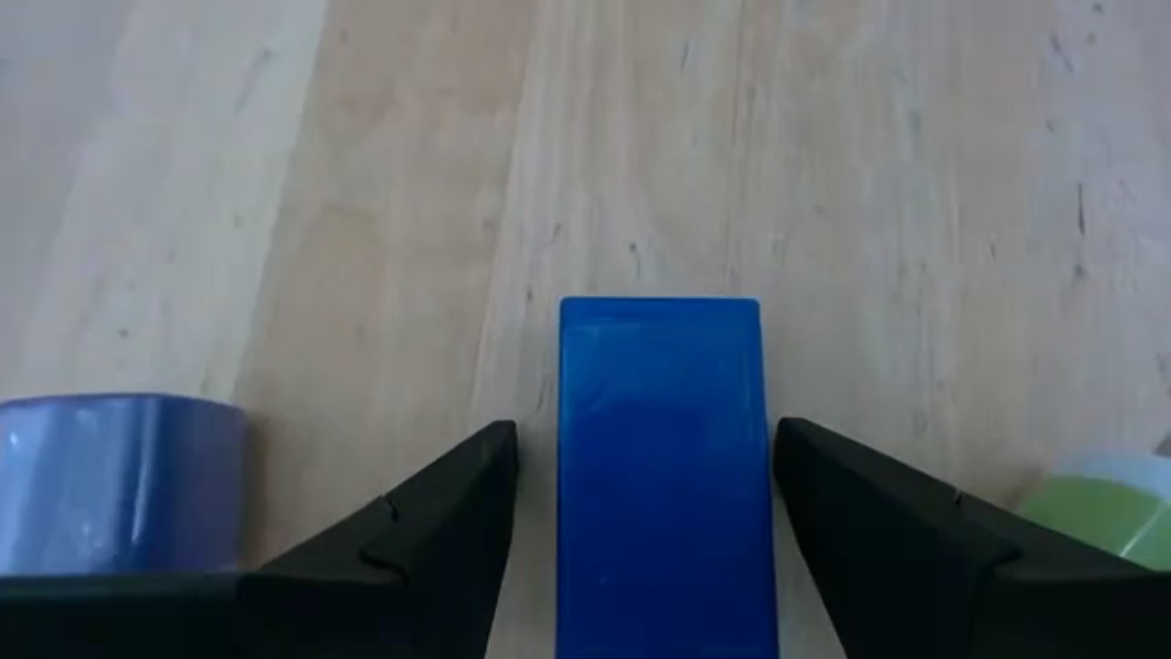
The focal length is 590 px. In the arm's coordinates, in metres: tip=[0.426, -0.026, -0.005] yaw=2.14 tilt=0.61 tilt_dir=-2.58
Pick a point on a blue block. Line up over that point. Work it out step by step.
Blue block: pixel (661, 465)
Going straight down, the gripper lands at: (645, 439)
Gap right in the picture ≈ 0.000 m
Gap up in the picture ≈ -0.005 m
Picture right, in the arm's axes = (cos(yaw), sin(yaw)) = (cos(2.14), sin(2.14)) = (-0.539, 0.842)
Picture up, in the arm's axes = (-sin(yaw), cos(yaw)) = (-0.842, -0.539)
Move = gap right × picture right + gap up × picture up = 0.000 × (-0.539, 0.842) + (-0.005) × (-0.842, -0.539) = (0.004, 0.003) m
Target = tip + move = (0.426, -0.026) + (0.004, 0.003) = (0.430, -0.023) m
Distance to move = √(0.004² + 0.003²) = 0.005 m
Lined up already (within 0.02 m)? 0.005 < 0.02, so yes
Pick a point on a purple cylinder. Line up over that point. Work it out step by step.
Purple cylinder: pixel (118, 480)
Going straight down, the gripper lands at: (645, 439)
Gap right in the picture ≈ -0.076 m
Gap up in the picture ≈ -0.008 m
Picture right, in the arm's axes = (cos(yaw), sin(yaw)) = (cos(2.14), sin(2.14)) = (-0.539, 0.842)
Picture up, in the arm's axes = (-sin(yaw), cos(yaw)) = (-0.842, -0.539)
Move = gap right × picture right + gap up × picture up = -0.076 × (-0.539, 0.842) + (-0.008) × (-0.842, -0.539) = (0.048, -0.060) m
Target = tip + move = (0.426, -0.026) + (0.048, -0.060) = (0.474, -0.086) m
Distance to move = √(0.048² + (-0.060)²) = 0.077 m
Lined up already (within 0.02 m)? 0.077 ≥ 0.02, so no
